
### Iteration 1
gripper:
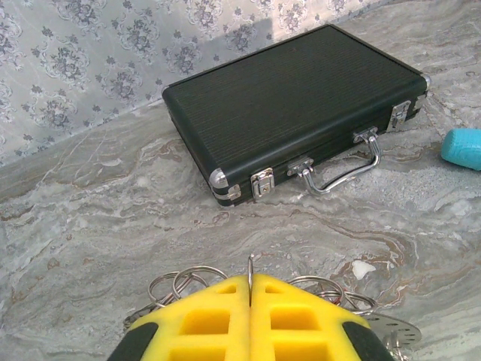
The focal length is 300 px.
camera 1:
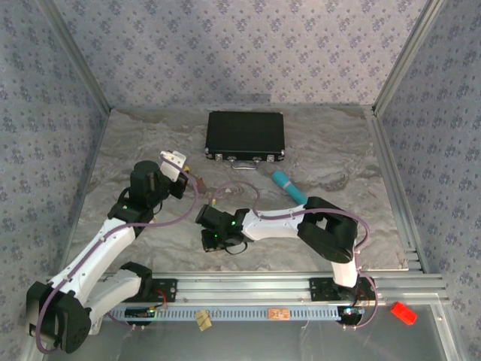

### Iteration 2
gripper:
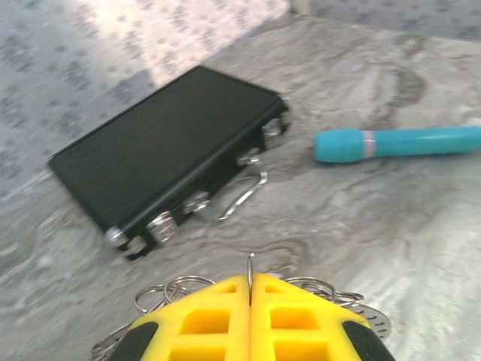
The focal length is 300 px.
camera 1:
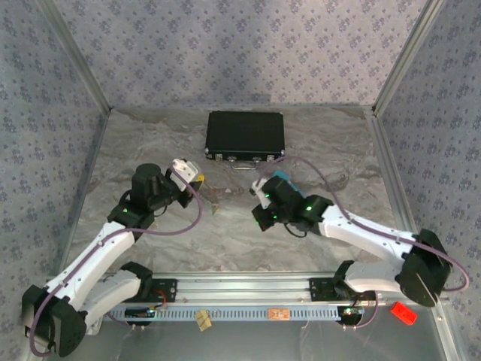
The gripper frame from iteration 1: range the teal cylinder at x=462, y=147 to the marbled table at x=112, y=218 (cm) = 41.7
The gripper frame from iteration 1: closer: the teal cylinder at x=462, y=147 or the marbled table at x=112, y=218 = teal cylinder
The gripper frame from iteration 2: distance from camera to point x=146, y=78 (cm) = 58.8
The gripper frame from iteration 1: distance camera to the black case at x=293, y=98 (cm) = 36.5
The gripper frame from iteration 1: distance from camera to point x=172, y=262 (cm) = 32.2
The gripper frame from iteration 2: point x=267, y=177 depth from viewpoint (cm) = 40.7
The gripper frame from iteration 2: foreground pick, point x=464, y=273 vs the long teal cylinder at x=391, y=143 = point x=464, y=273
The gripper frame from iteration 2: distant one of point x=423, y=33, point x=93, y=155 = point x=423, y=33
